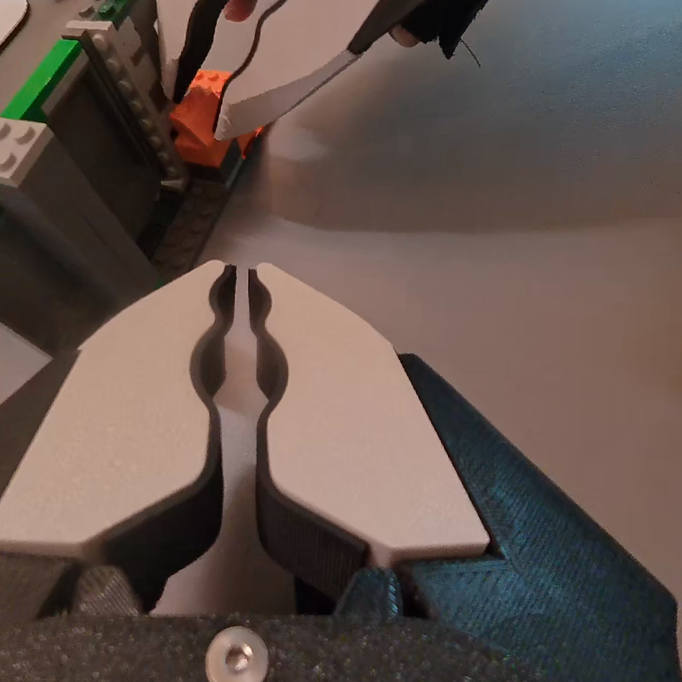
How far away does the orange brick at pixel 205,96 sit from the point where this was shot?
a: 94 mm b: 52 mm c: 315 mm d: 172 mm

d: 172 mm

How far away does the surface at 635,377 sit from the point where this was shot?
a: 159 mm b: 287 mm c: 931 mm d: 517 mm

a: 159 mm

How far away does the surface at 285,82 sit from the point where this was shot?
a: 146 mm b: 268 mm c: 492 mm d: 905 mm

a: 146 mm

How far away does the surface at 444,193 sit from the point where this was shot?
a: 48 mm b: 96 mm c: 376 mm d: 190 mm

d: 190 mm

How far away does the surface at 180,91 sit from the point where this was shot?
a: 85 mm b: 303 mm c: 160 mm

c: 160 mm

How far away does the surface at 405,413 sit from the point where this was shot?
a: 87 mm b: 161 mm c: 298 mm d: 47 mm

a: 87 mm

